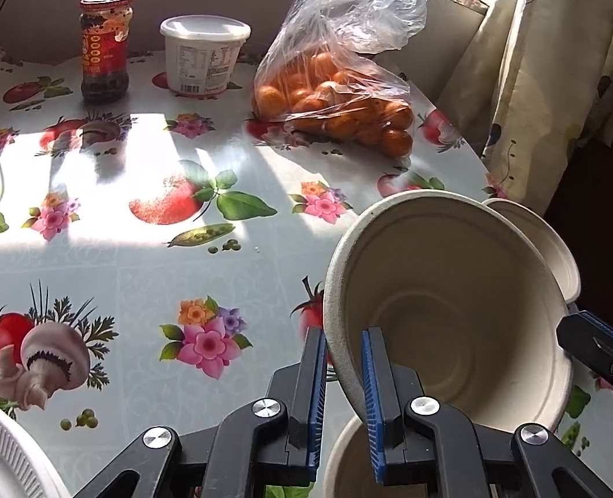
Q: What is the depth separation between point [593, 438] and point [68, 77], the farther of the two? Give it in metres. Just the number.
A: 0.184
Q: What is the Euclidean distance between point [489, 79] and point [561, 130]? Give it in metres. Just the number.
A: 0.223
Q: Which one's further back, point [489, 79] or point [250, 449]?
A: point [489, 79]
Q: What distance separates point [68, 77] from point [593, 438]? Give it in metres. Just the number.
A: 0.775
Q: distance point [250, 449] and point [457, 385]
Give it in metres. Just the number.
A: 0.138
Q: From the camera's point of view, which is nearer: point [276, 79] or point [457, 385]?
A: point [457, 385]
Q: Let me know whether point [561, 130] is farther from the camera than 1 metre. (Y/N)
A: N
